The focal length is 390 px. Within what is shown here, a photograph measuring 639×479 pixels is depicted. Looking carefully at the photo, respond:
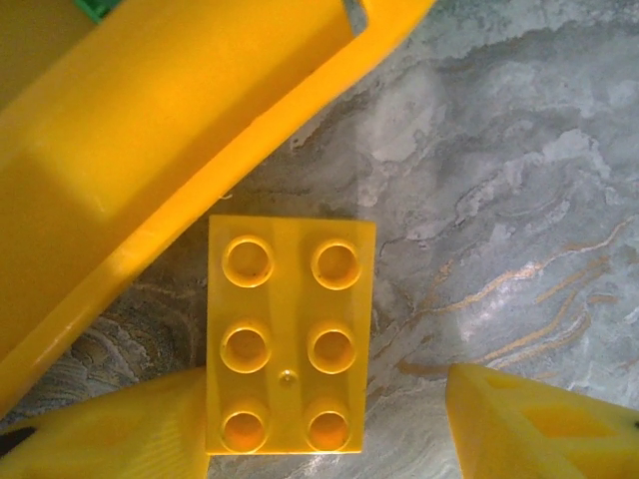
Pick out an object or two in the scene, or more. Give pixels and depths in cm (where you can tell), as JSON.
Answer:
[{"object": "yellow bin", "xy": [151, 131]}, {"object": "desk", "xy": [499, 200], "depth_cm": 9.7}]

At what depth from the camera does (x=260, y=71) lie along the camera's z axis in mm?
51

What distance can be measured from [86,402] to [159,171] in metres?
0.050

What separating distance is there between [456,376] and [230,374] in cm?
4.9

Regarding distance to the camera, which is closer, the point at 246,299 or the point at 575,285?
the point at 246,299

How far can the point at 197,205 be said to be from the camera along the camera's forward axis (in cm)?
5.7

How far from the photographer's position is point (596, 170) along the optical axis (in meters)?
0.099

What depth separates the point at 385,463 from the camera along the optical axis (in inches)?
3.99

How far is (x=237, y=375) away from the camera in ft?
0.245

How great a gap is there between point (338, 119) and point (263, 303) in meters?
0.047

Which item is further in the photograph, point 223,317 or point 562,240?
point 562,240

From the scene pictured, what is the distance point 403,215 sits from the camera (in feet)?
0.313

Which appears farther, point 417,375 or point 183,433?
point 417,375

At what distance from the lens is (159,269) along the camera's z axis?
9.1 cm

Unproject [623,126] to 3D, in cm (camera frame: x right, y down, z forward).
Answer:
(7.6, -2.9, 9.8)

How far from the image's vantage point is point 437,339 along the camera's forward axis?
99mm

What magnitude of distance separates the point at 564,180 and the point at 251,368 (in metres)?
0.088

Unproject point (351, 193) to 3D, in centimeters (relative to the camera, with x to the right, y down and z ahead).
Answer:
(0.7, -1.1, 9.4)
